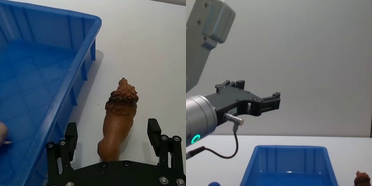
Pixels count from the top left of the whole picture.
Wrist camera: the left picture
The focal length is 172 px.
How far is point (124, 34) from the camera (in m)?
0.354
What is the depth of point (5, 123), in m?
0.219
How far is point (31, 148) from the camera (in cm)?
13.4
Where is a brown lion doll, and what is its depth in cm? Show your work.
Location: (119, 121)
Edge pixels: (105, 117), (132, 124)
Span in the image = √((132 - 105)² + (124 - 117)²) = 28 px
Real span ≈ 3.0 cm
Distance = focal length · real span / span in the image = 172 · 3.0 / 28 = 18.4 cm
